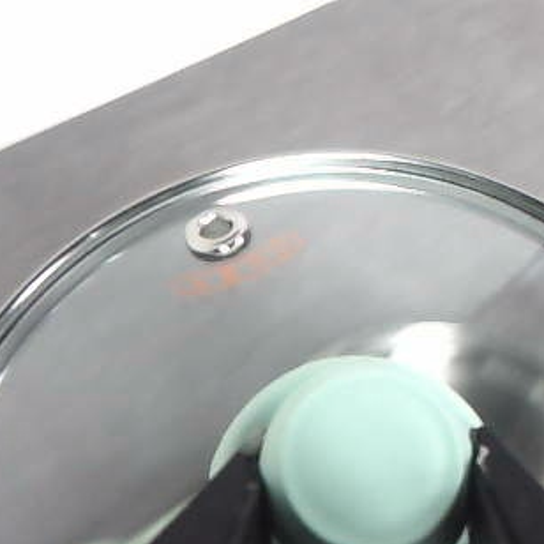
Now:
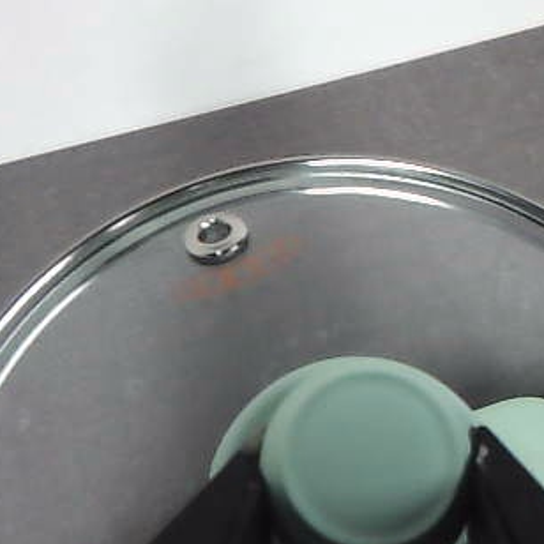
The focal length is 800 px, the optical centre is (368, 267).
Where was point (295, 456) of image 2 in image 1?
moved
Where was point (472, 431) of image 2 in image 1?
on the gripper
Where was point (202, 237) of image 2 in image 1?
moved
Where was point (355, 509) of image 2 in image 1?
moved
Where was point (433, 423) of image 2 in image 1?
moved
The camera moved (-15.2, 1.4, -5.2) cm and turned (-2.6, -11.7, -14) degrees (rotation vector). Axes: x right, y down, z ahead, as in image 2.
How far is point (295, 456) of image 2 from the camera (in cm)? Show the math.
Same point in image 1: it moved, so can't triangulate
Estimated depth ≈ 10.8 cm
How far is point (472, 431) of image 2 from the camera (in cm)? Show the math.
Same point in image 1: it moves with the camera, so can't triangulate
Estimated depth ≈ 11.8 cm
